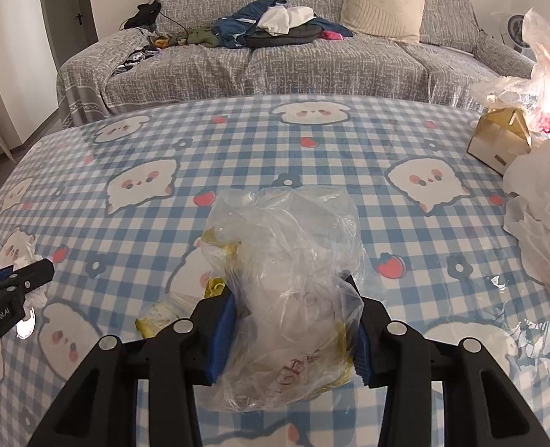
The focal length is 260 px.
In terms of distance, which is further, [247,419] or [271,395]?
[247,419]

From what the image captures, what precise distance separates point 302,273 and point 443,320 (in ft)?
0.494

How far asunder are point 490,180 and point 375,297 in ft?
0.811

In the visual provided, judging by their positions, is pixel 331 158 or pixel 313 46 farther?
pixel 313 46

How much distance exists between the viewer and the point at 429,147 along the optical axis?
302mm

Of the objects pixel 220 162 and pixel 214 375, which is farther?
pixel 220 162

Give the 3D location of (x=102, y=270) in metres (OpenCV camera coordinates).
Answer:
(-0.168, 0.047, 0.212)

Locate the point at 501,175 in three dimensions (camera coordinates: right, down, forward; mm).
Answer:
(318, -64, 261)

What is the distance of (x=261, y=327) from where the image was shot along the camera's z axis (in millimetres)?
88

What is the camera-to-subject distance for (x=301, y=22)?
0.878 meters

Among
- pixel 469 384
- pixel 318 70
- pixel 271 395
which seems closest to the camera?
pixel 469 384

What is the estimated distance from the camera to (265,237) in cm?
10.5

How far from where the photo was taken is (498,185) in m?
0.251

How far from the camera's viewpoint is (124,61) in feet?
2.910

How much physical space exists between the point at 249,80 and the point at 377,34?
29.49 inches

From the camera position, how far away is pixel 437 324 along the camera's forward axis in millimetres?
163

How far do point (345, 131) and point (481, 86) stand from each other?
217mm

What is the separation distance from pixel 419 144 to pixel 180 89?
86.0 cm

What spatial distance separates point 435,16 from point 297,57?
3.365ft

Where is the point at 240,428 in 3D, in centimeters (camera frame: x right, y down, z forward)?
(-2.6, 13.4, 13.2)

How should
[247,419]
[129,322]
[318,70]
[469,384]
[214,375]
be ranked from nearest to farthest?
1. [469,384]
2. [214,375]
3. [247,419]
4. [129,322]
5. [318,70]

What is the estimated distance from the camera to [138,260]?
219 millimetres

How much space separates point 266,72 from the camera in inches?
31.05
